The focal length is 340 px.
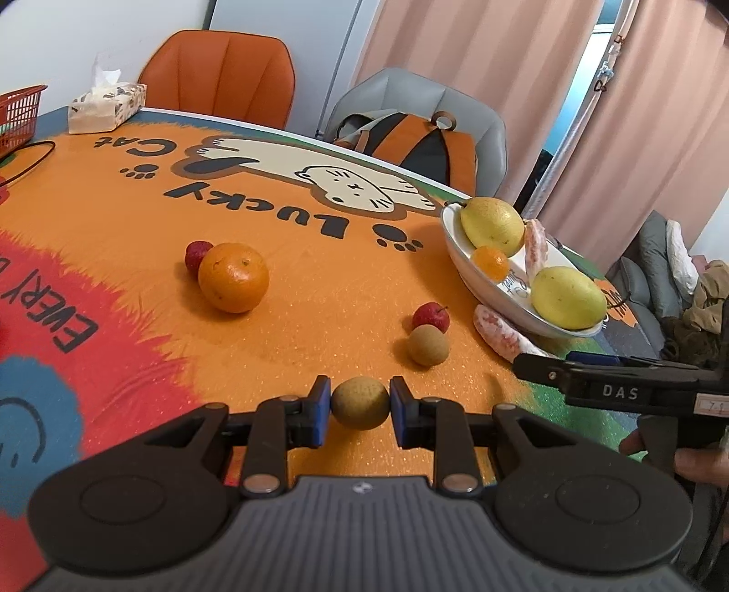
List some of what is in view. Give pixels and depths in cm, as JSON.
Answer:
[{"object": "small round brownish-tan fruit", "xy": [360, 403], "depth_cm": 13.7}]

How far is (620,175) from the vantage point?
1.326 m

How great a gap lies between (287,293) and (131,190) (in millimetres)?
202

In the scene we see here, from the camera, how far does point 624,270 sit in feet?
5.289

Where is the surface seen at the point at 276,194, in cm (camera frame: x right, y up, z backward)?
(-8.6, 11.0, -32.5)

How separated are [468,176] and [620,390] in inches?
26.49

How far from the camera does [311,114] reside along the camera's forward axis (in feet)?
3.205

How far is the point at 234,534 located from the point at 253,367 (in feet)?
0.460

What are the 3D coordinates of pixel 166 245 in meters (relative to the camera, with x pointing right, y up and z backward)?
(-0.147, 0.044, -0.224)

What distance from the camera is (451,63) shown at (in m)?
1.179

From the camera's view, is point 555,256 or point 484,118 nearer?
point 555,256

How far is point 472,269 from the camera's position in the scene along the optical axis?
0.261 m

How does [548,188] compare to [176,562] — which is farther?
[548,188]

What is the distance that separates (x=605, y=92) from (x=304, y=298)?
5.835 feet

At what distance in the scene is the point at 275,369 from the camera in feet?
0.600

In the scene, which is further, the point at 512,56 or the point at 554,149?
the point at 554,149

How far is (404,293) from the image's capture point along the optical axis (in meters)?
0.271

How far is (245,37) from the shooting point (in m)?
0.758
